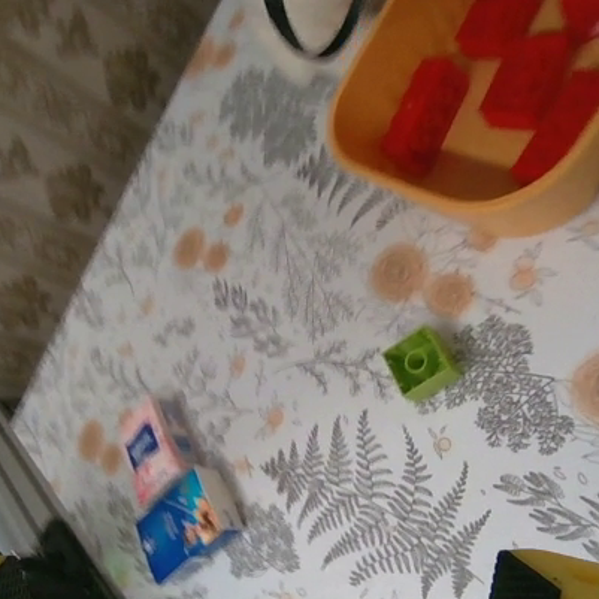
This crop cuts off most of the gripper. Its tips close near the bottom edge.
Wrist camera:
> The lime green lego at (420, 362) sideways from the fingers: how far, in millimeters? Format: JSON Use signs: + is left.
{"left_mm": -98}
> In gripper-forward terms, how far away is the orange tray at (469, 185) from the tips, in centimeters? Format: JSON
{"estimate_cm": 29.9}
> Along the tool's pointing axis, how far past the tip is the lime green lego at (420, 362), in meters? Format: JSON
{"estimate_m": 0.237}
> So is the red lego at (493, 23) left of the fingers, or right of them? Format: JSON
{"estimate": "right"}
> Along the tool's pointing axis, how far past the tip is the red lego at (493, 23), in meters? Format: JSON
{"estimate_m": 0.332}
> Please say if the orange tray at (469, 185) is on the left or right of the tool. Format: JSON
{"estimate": "right"}
